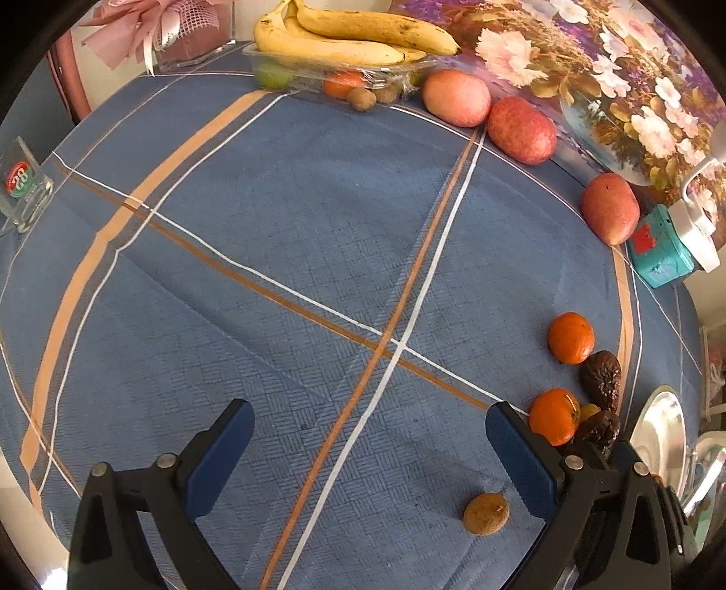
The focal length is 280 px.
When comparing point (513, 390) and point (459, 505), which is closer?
point (459, 505)

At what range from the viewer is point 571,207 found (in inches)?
8.70

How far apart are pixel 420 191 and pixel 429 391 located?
138 millimetres

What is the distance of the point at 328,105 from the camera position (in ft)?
0.68

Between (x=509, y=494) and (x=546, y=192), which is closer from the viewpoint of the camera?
(x=509, y=494)

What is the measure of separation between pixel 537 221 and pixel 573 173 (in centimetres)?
16.6

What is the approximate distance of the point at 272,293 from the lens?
14.8 centimetres

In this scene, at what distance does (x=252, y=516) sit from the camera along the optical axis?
0.11 meters

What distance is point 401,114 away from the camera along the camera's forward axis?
0.713ft

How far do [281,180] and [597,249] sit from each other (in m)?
0.30

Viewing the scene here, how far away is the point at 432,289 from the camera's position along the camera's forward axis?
16.3 cm

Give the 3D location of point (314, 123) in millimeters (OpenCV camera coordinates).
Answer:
(-46, -170, 196)

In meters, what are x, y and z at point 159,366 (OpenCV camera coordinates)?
(-0.118, 0.027, 0.124)

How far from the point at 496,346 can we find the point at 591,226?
0.20 meters

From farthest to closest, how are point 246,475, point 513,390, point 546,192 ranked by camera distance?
point 546,192 > point 513,390 > point 246,475

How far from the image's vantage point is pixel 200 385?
4.96 inches

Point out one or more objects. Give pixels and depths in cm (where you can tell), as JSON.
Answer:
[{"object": "small brown fruit", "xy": [485, 514], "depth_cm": 11.1}, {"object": "glass", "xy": [25, 186]}]

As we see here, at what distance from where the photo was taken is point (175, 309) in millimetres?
135
